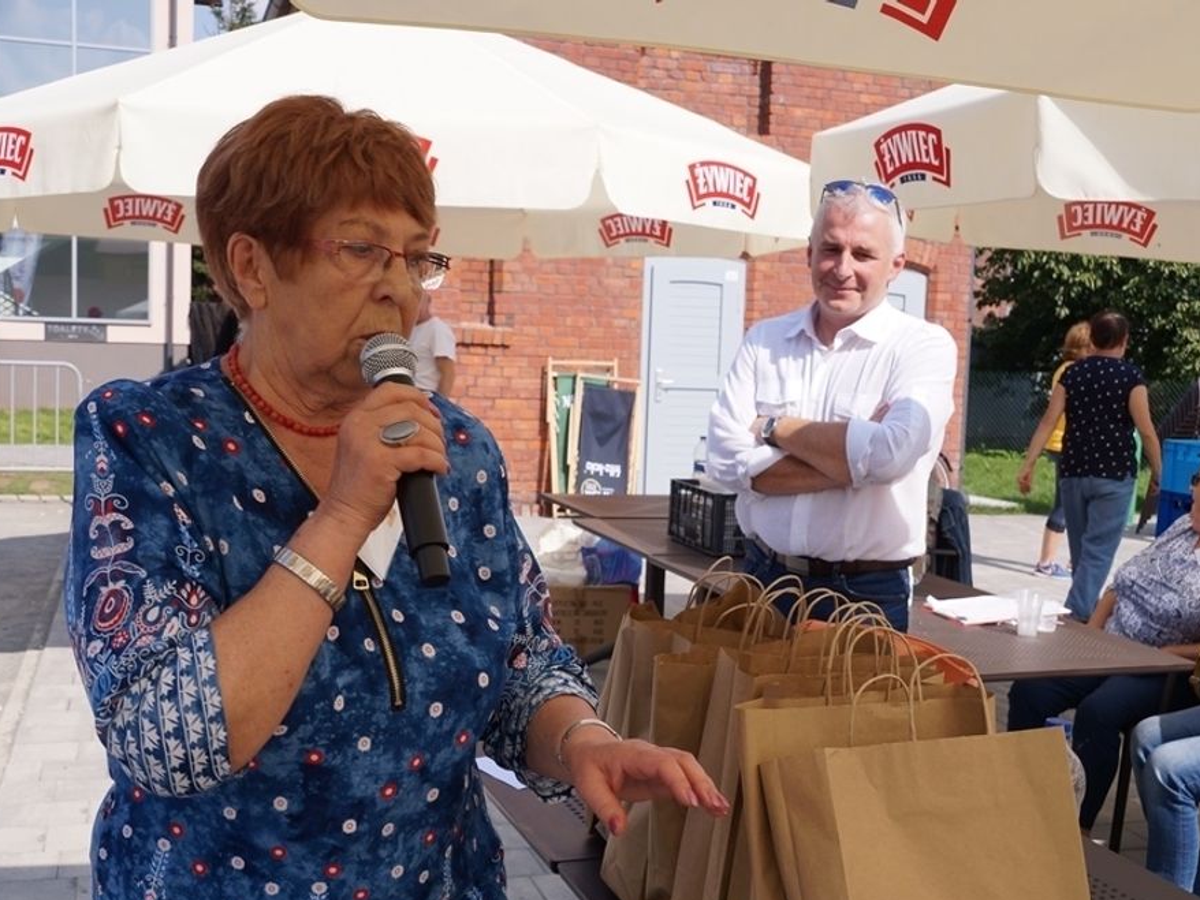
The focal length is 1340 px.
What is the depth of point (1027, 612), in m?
4.668
